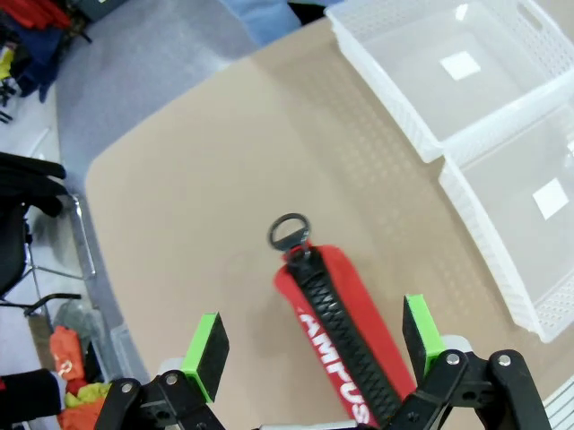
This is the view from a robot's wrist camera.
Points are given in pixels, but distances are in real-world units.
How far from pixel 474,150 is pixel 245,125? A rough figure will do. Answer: It's about 28 cm.
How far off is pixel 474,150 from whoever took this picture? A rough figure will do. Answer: Approximately 31 cm.
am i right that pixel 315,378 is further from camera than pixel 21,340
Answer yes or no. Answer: no
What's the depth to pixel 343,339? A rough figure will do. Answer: It's 24 cm away.
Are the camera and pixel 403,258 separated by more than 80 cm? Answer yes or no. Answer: no
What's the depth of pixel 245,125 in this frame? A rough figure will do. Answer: Roughly 40 cm from the viewpoint.
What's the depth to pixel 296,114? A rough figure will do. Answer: It's 39 cm away.
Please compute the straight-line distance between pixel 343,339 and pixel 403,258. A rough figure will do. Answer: Looks like 14 cm.
